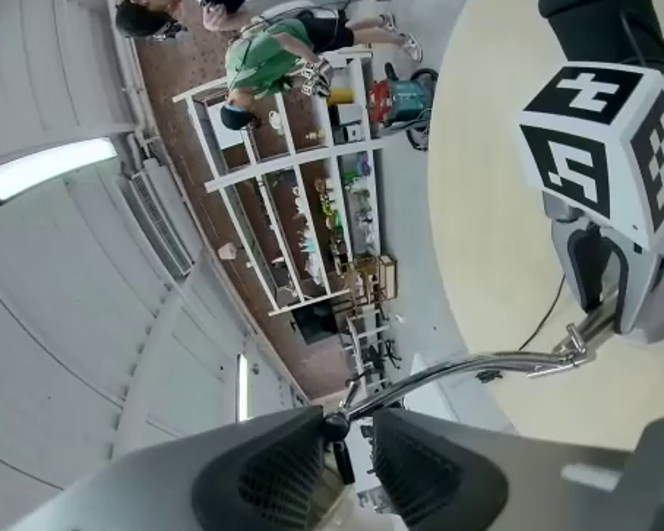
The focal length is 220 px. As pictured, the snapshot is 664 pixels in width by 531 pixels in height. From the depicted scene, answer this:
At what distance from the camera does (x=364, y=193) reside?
122.79 inches

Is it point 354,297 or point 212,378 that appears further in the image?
point 354,297

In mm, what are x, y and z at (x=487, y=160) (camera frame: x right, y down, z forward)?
(318, -236, 390)

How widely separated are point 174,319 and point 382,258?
2873mm

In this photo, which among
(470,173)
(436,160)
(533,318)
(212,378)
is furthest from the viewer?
(212,378)

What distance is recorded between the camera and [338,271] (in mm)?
3729

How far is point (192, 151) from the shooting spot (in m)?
2.750

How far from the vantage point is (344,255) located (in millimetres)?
3546

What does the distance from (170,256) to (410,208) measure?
295.5 centimetres

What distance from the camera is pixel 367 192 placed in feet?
10.030

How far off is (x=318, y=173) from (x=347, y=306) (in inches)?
100.94

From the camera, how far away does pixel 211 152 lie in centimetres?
235.2

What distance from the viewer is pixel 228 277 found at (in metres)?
3.836

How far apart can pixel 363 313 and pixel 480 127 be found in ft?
14.795

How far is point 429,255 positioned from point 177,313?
296.5 cm

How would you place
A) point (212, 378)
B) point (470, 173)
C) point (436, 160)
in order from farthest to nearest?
point (212, 378), point (436, 160), point (470, 173)

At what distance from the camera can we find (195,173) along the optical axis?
2902 millimetres

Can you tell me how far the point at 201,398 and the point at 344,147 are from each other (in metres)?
3.600

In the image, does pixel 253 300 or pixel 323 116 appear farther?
pixel 253 300

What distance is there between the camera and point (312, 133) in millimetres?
2546

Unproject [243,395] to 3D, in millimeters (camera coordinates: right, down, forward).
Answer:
(-1287, 1777, 2659)

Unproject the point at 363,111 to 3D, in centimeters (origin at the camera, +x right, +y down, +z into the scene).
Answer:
(33.6, -184.3, 241.8)

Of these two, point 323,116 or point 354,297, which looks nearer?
point 323,116
